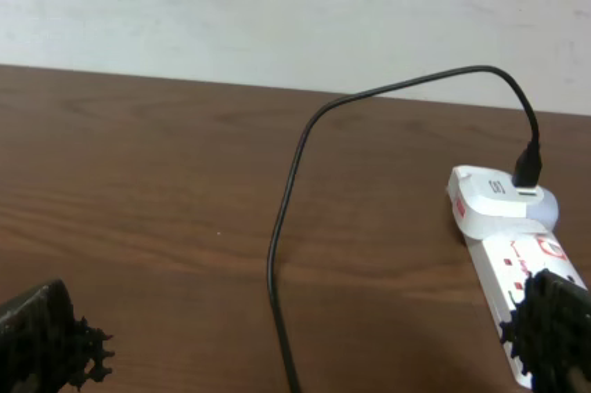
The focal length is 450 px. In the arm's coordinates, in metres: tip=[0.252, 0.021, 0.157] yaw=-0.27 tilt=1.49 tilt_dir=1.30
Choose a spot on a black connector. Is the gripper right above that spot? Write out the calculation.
Black connector: pixel (526, 173)
Where the gripper would land: below the picture
Gap right in the picture ≈ 0.175 m
Gap up in the picture ≈ 0.221 m
Picture right, in the arm's axes = (cos(yaw), sin(yaw)) = (cos(-0.27), sin(-0.27)) = (0.964, -0.267)
Picture up, in the arm's axes = (-sin(yaw), cos(yaw)) = (0.267, 0.964)
Move = gap right × picture right + gap up × picture up = 0.175 × (0.964, -0.267) + 0.221 × (0.267, 0.964) = (0.228, 0.166) m
Goal = tip + move = (0.252, 0.021) + (0.228, 0.166) = (0.480, 0.187) m
Length of the move = √(0.228² + 0.166²) = 0.282 m
Lined up (within 0.02 m)? 0.282 ≥ 0.02, so no
